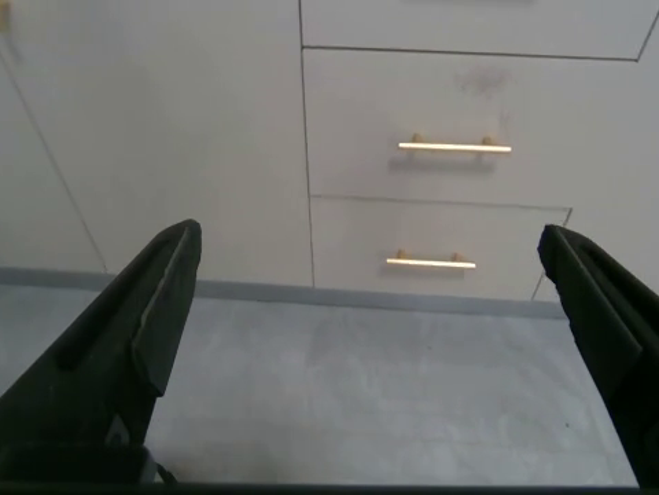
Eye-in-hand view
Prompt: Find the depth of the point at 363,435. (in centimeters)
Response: 71.1 cm.

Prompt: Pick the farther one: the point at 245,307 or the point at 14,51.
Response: That's the point at 245,307.

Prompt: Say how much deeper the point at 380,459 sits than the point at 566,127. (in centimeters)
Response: The point at 380,459 sits 12.8 cm further back.

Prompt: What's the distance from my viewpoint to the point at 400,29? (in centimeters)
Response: 49.8 cm, roughly.

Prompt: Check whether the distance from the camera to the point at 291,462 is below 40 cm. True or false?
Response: False

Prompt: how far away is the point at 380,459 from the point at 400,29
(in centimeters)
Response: ~59.3 cm

